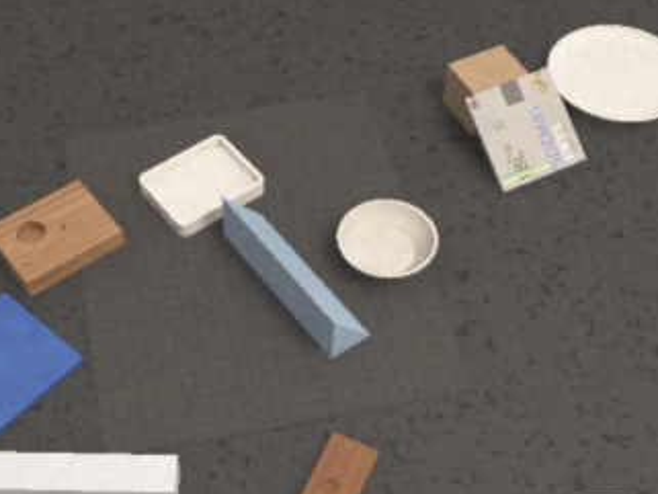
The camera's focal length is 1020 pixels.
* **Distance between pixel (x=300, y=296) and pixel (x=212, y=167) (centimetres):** 19
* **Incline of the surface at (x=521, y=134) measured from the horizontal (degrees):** 31
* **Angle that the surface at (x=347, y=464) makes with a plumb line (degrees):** 90
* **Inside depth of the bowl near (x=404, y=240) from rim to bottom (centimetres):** 2
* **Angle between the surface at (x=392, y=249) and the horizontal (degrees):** 0
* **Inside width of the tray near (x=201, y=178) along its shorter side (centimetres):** 7
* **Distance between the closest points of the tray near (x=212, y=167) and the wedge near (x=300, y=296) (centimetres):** 2
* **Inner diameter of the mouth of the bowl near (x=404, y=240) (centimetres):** 8
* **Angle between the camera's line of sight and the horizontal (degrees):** 51
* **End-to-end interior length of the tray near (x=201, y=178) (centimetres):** 8
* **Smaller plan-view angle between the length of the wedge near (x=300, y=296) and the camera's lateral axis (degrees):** 53
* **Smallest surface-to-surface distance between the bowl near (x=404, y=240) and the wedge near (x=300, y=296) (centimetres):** 3
